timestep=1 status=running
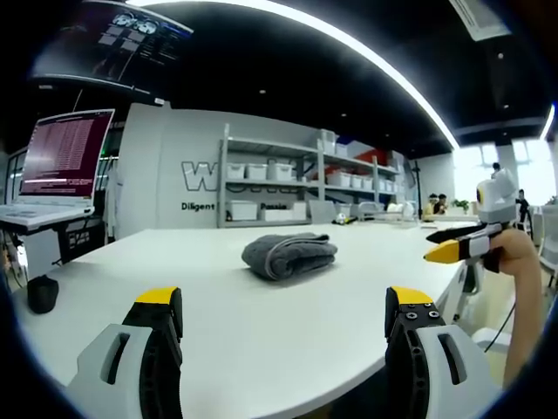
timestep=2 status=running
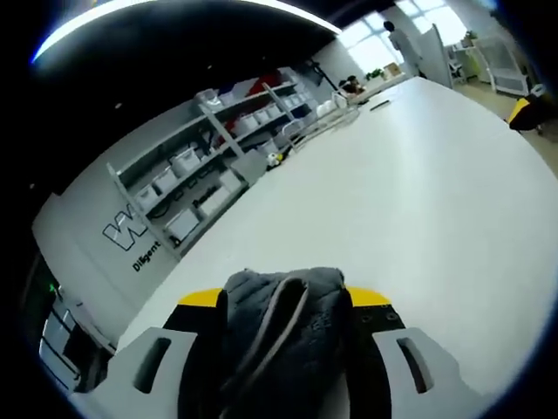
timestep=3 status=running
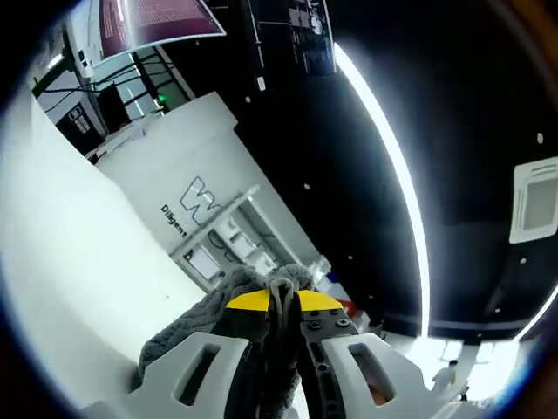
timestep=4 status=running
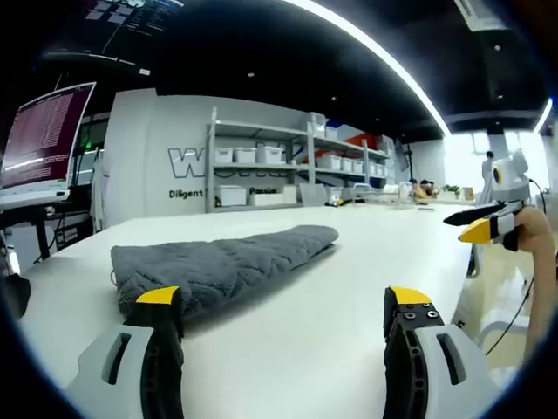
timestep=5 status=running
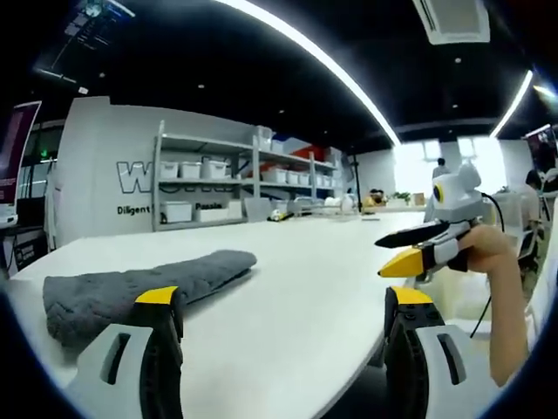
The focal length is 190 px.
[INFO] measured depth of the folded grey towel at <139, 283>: 15.5 cm
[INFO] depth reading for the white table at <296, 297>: 23.3 cm
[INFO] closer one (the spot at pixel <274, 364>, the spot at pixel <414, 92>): The spot at pixel <274, 364>
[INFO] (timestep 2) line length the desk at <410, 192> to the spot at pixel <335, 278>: 15.6 cm
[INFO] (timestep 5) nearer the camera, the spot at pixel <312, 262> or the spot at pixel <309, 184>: The spot at pixel <312, 262>
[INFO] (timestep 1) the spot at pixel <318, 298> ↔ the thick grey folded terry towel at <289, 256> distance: 9.3 cm
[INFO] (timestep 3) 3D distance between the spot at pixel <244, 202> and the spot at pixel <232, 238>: 52.5 cm
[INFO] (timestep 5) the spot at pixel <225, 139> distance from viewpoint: 315.7 cm
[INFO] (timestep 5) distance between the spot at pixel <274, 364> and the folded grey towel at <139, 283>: 17.1 cm
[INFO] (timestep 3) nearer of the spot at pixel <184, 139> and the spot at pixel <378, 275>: The spot at pixel <184, 139>
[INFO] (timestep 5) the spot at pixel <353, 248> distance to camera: 47.3 cm
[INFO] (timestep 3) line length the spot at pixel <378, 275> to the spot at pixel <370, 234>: 117.6 cm
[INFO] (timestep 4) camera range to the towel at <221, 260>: 17.0 cm
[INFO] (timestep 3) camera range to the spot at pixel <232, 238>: 240.5 cm
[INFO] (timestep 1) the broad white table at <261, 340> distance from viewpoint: 15.1 cm
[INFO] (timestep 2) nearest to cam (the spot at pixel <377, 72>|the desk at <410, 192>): The desk at <410, 192>
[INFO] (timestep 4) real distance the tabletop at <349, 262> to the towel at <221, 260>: 18.9 cm
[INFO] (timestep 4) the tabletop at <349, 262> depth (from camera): 26.3 cm
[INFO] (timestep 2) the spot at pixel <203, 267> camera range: 49.3 cm
